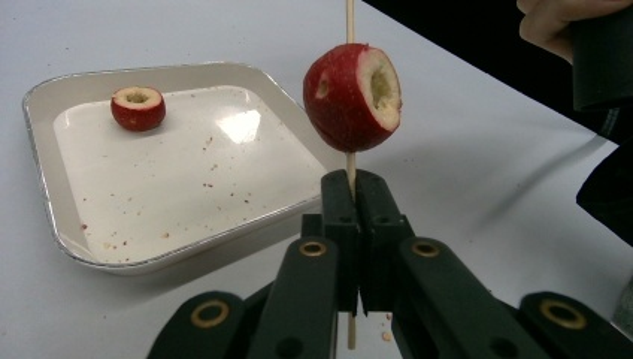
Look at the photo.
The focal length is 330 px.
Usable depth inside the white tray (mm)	15 millimeters
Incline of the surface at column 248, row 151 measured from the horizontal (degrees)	1 deg
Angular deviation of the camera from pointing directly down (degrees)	48 deg
